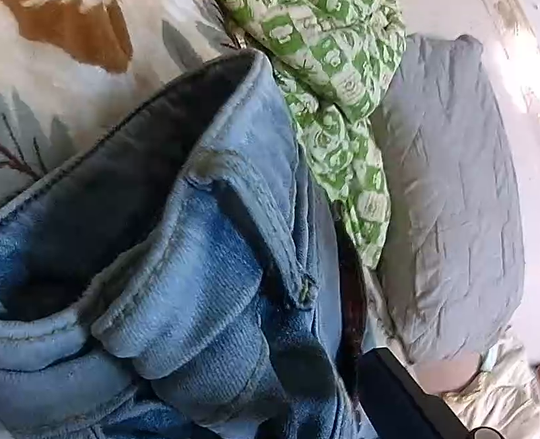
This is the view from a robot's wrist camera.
Prompt: Looking at this photo, what's the depth of the spot at (43, 148)? Tell me briefly.
Response: Approximately 12.7 cm.

Prompt: From the spot at (11, 207), how far is the spot at (159, 15)? Tell me briefly.
Response: About 23.6 cm apart.

Prompt: What's the depth to the spot at (275, 44)? Tell me briefly.
Response: Approximately 43.4 cm.

Prompt: Need to know how much deeper the spot at (159, 15) is than the spot at (13, 126). Answer in a sentence.
Response: I'd say 16.2 cm.

Prompt: Work out how far the spot at (162, 27) is from the camera's viewpoint. Tell me briefly.
Response: About 27.1 cm from the camera.

Prompt: What distance is the spot at (11, 207) from the camera at? Tell me briefly.
Response: Looks like 9.8 cm.

